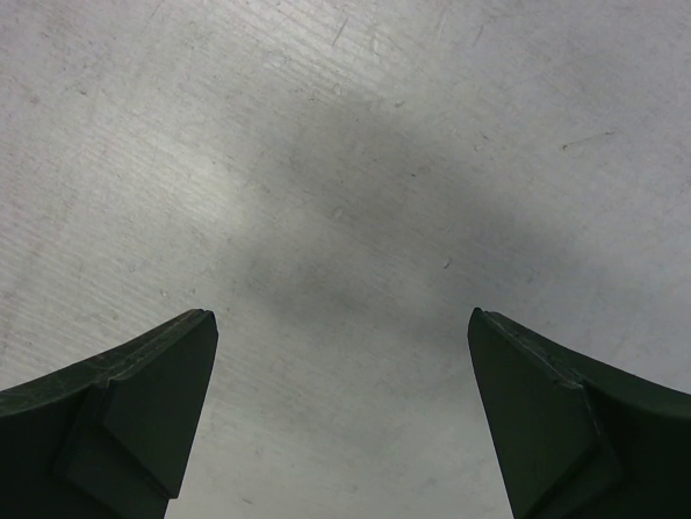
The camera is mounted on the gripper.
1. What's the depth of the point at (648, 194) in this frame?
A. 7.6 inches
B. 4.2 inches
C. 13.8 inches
A.
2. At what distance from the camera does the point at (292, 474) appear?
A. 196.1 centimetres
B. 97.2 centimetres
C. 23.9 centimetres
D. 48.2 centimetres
C.
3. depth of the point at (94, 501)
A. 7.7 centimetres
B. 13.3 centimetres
A.
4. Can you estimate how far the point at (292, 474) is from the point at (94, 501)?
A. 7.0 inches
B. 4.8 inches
A.
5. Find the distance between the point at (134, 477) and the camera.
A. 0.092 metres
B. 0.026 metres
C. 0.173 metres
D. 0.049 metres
A.
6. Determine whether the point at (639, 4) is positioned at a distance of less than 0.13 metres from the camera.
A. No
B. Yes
A.
